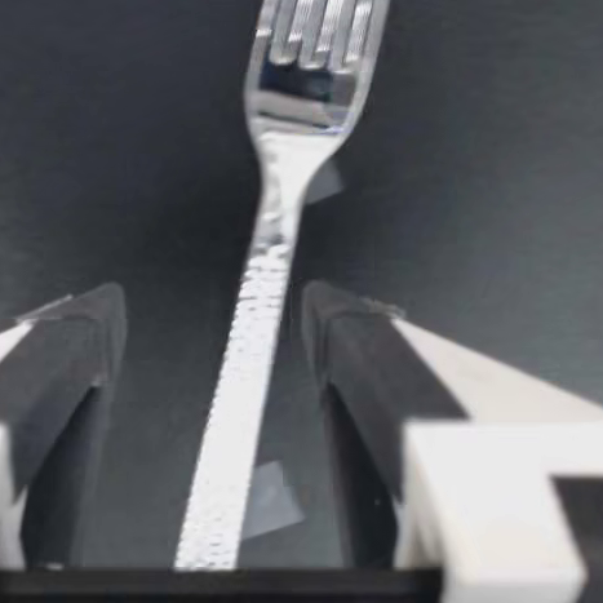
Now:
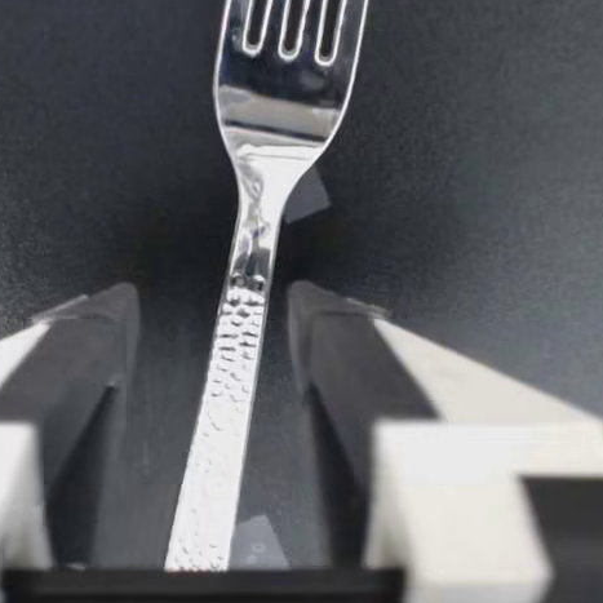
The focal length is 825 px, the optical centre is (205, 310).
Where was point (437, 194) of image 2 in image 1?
[442, 181]
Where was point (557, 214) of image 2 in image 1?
[555, 204]
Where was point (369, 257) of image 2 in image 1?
[378, 240]
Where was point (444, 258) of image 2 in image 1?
[448, 243]
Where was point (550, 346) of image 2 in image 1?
[548, 331]
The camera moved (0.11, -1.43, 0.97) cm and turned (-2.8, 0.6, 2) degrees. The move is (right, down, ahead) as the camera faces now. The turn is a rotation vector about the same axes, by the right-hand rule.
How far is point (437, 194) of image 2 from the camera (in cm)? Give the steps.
In image 1: (442, 181)
Lens distortion: small
Without the rotation = (442, 181) rotated by (2.8, -0.6, -2) degrees = (429, 132)
Shift in y = 132 - 194 = -62 px
Pixels from centre = 132 - 310 = -178 px
Depth = (focal length × move down - pixels from centre × move ahead) / shift = (825 × (-1.43) - (-178) × 0.97) / (-62) = (-1179.75 - (-172.66)) / (-62) = -1007.09 / (-62) = 16.2 cm
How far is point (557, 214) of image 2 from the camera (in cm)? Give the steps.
In image 1: (555, 204)
Lens distortion: small
Without the rotation = (555, 204) rotated by (2.8, -0.6, -2) degrees = (543, 151)
Shift in y = 151 - 214 = -63 px
Pixels from centre = 151 - 310 = -159 px
Depth = (focal length × move down - pixels from centre × move ahead) / shift = (825 × (-1.43) - (-159) × 0.97) / (-63) = (-1179.75 - (-154.23)) / (-63) = -1025.52 / (-63) = 16.3 cm
